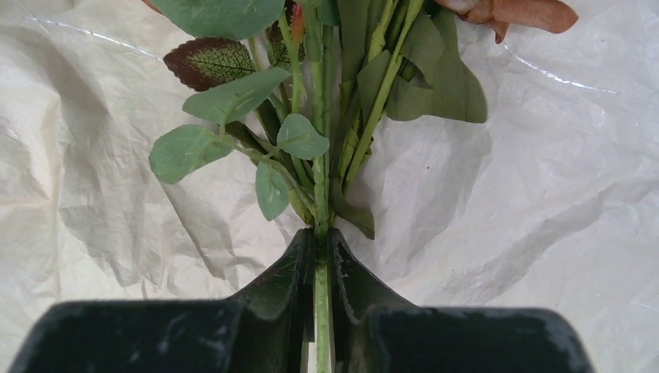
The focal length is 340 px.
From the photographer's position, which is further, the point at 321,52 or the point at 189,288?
the point at 189,288

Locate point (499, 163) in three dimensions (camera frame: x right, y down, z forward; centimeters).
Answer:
(6.6, -1.0, 13.1)

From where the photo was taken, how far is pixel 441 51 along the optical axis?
0.12 metres

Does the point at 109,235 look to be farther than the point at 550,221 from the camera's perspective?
Yes

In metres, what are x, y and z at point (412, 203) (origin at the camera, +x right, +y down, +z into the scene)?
(0.034, 0.006, 0.140)

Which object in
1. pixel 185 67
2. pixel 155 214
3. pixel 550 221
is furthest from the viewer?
pixel 155 214

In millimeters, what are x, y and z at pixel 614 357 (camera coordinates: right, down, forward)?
(127, 76, 149)

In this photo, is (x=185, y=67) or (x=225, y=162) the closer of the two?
(x=185, y=67)

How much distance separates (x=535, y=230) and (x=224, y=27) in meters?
0.14

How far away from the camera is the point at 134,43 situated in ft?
0.45

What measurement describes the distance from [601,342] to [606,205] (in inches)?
2.57

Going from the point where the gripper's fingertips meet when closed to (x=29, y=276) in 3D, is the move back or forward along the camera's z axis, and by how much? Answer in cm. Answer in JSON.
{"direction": "forward", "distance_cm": 4.0}

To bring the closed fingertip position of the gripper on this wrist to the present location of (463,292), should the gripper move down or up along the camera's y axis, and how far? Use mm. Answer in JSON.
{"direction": "down", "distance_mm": 26}

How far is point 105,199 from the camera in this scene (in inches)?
6.28

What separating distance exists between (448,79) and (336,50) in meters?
0.04

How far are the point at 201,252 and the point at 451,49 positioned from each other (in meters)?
0.14

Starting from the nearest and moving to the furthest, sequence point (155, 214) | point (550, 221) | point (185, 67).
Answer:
point (185, 67)
point (550, 221)
point (155, 214)

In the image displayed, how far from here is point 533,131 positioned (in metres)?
0.12

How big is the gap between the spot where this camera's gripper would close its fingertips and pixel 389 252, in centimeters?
3.1

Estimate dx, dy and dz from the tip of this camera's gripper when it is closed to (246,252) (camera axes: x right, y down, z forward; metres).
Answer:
(-0.036, 0.011, 0.013)

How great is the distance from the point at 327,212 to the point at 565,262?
102 millimetres

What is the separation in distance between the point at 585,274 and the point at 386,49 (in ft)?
0.41

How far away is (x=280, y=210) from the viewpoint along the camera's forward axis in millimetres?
143

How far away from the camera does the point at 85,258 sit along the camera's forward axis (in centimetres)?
17.4

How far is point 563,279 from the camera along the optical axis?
141 mm

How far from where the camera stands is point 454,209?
5.46 inches

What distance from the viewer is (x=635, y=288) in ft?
0.45
